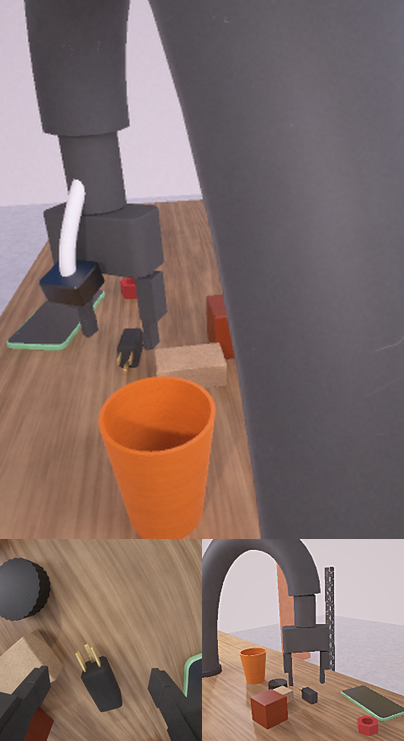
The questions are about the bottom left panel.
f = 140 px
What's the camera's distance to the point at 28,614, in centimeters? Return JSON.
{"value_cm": 9.5}
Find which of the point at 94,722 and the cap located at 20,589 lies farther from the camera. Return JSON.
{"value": "point at 94,722"}
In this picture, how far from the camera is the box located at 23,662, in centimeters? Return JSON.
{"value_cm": 10.2}
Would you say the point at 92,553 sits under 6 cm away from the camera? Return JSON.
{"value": false}
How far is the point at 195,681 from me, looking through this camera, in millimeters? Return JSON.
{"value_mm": 127}
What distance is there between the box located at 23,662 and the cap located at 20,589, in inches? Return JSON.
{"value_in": 2.3}
